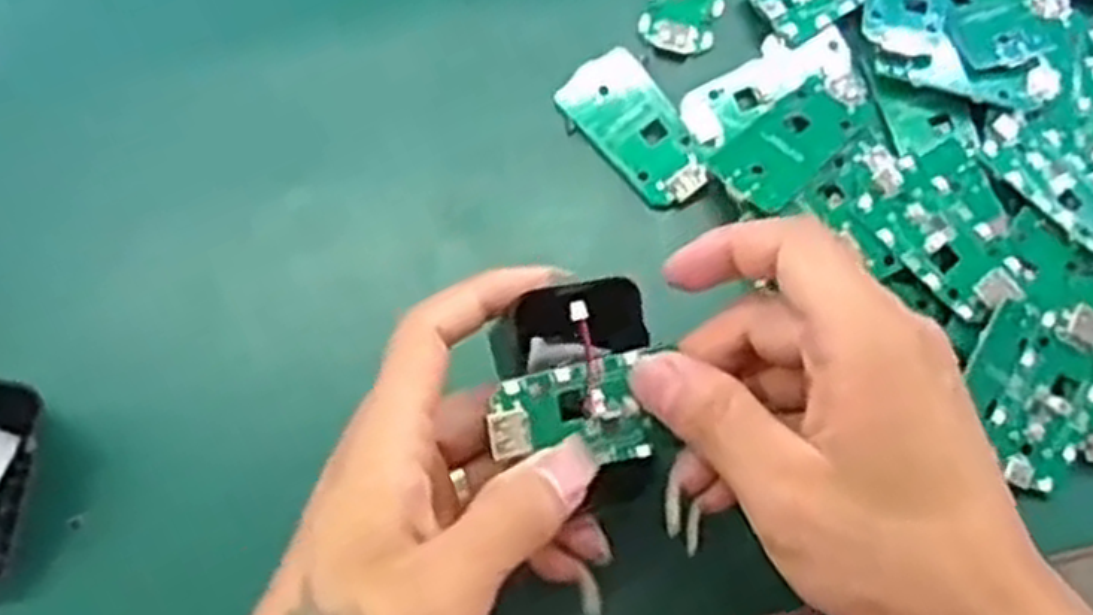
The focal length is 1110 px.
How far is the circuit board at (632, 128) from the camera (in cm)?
41.1
